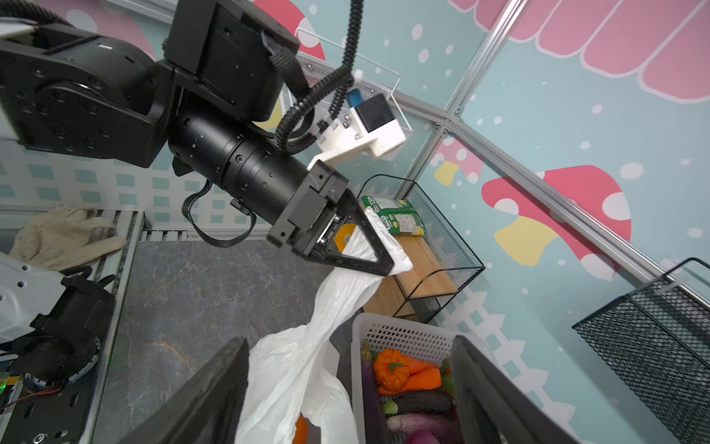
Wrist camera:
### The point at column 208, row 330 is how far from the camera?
0.470 m

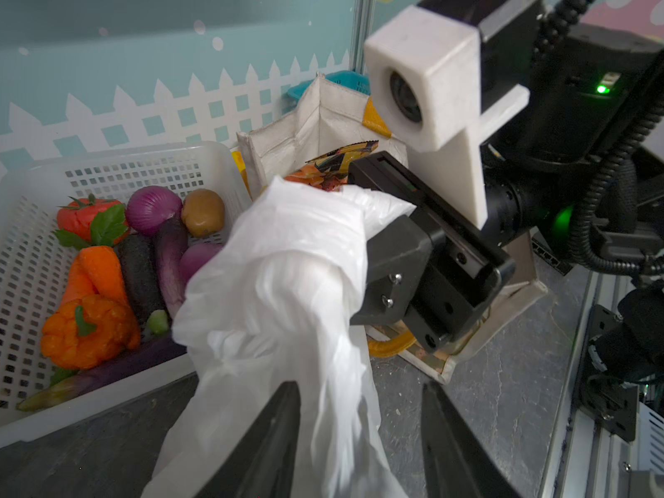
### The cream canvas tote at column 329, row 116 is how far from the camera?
0.352 m

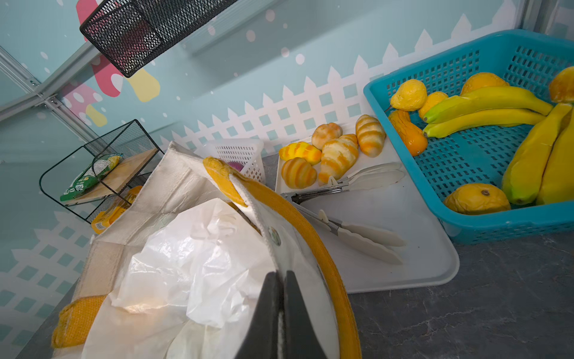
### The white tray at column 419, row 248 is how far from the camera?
0.279 m

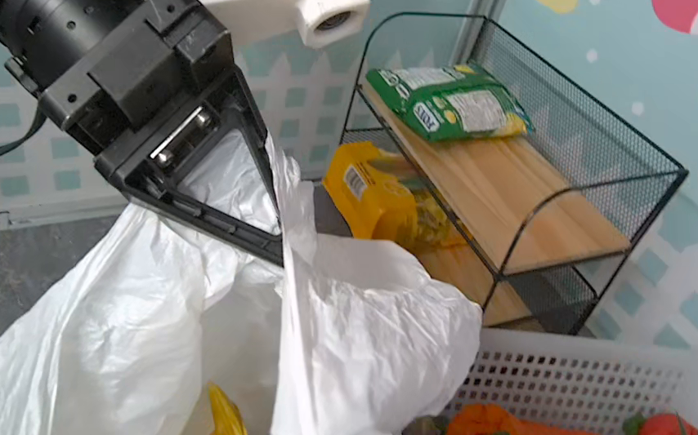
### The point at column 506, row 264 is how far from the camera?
0.482 m

